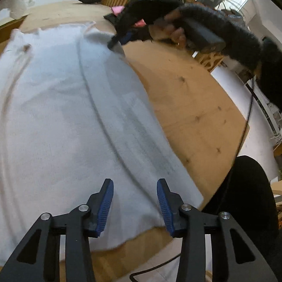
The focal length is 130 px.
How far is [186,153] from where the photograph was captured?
0.181 m

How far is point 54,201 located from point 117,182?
0.068 metres

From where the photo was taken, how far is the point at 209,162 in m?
0.192

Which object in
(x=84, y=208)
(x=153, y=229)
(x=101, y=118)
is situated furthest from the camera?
(x=101, y=118)

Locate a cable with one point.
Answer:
[244,130]

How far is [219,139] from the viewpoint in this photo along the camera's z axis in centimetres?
23.2

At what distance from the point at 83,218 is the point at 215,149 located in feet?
0.743

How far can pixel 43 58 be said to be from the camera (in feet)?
0.538

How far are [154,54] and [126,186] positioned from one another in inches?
12.91

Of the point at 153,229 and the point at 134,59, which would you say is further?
the point at 134,59

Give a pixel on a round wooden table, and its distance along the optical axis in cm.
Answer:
(192, 104), 24.5 cm

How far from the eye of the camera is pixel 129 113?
0.169 meters

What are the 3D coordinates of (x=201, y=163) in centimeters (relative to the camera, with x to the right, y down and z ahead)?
(9.2, 3.3, 18.5)

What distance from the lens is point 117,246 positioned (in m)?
0.097

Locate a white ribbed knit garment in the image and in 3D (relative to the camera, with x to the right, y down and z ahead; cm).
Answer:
(55, 121), at (-9.7, -2.3, 12.8)

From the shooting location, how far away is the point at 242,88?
268.6 centimetres

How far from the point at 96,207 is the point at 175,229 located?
0.166ft

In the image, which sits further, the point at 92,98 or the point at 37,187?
the point at 92,98

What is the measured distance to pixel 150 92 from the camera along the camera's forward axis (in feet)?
0.690

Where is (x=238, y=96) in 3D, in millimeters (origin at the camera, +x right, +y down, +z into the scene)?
(1967, -930, 2052)
